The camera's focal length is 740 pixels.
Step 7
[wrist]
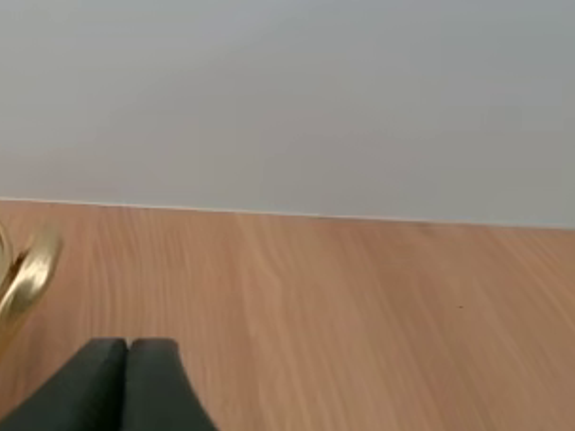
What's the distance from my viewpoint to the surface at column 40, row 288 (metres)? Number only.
0.263
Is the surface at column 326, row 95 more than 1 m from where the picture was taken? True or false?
false
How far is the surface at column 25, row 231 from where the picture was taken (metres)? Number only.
0.446
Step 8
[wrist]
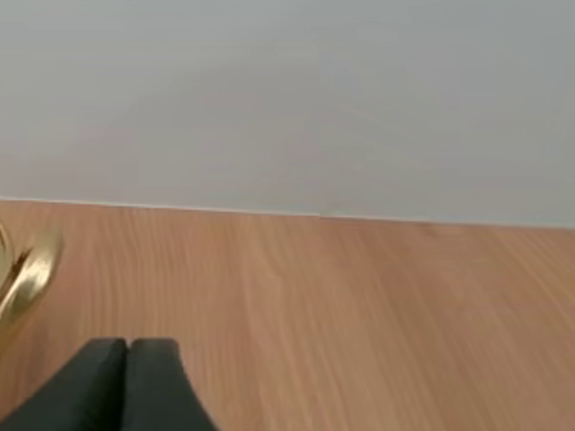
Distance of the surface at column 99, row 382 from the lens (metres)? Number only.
0.101
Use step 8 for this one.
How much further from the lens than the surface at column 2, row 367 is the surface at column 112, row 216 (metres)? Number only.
0.140
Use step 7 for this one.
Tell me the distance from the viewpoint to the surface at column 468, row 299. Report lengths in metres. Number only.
0.448
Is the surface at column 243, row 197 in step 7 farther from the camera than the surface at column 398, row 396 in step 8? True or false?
true
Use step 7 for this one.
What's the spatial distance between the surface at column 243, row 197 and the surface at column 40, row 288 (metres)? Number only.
0.252
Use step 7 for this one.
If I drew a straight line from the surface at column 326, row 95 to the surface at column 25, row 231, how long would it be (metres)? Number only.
0.210
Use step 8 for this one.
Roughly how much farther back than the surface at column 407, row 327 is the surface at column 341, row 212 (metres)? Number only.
0.106
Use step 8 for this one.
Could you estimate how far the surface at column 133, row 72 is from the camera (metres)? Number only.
0.452
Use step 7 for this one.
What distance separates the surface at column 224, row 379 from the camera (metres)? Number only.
0.356
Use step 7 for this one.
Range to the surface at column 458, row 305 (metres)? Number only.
0.443
